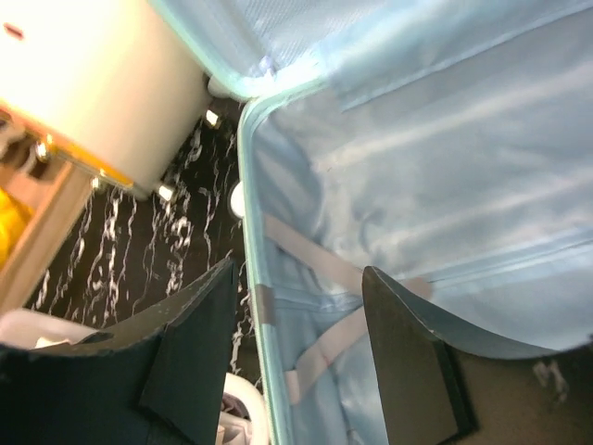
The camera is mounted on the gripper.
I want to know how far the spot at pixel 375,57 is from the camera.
about 32.2 centimeters
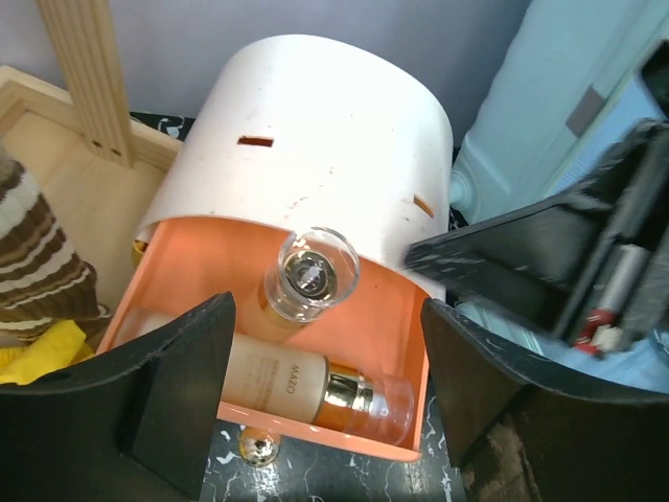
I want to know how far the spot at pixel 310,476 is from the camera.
about 40.6 centimeters
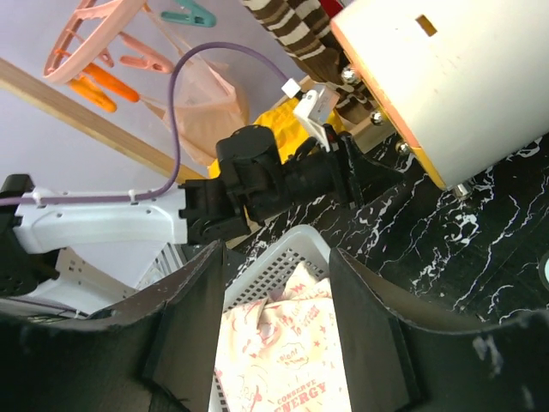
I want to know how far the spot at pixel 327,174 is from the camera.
about 40.7 centimeters
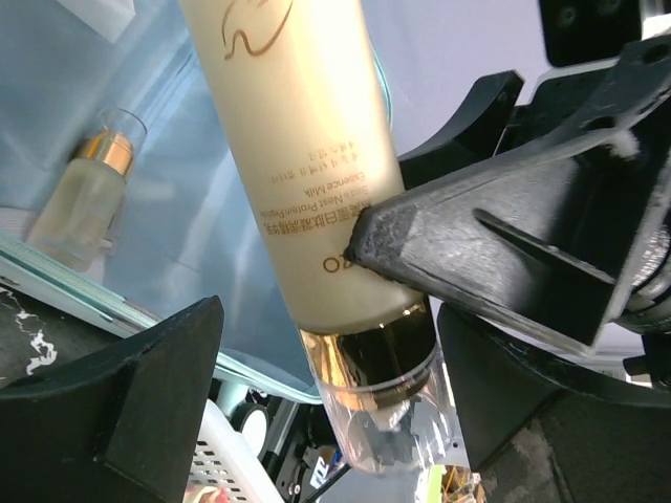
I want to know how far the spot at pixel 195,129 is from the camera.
about 38.1 centimeters
